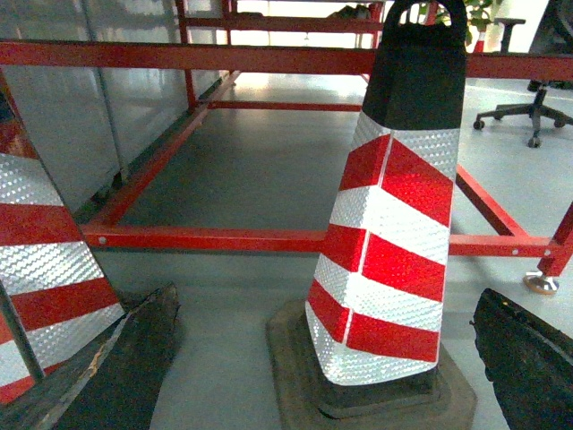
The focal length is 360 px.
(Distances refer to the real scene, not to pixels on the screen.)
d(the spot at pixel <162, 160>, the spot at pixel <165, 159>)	2.2 centimeters.
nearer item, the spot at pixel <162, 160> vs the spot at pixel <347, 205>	The spot at pixel <347, 205>.
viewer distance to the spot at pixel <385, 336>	56.9 centimeters.
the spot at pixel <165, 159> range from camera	132.5 centimeters.
